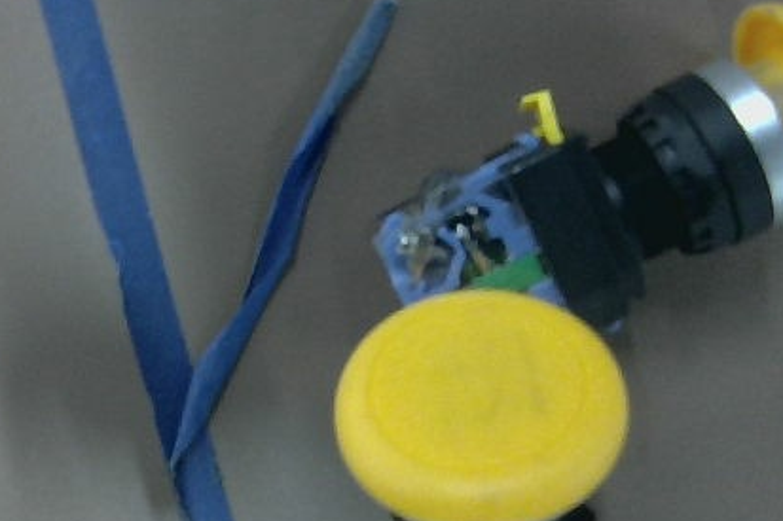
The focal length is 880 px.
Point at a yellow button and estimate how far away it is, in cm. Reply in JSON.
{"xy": [480, 402], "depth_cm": 11.3}
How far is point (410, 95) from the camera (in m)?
0.17
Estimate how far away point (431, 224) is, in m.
0.14
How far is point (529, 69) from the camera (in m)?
0.17
